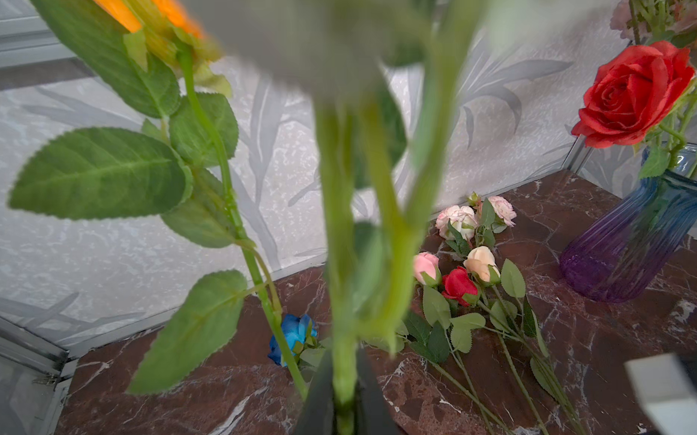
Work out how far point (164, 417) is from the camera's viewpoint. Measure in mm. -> 344 millimetres
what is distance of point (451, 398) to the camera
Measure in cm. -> 34.1 centimetres
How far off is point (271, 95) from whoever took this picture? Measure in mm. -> 337 millimetres
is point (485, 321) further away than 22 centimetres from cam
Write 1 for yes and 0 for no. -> 1
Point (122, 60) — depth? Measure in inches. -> 4.2 inches
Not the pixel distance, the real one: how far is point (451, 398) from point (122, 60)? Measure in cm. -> 44.2 centimetres
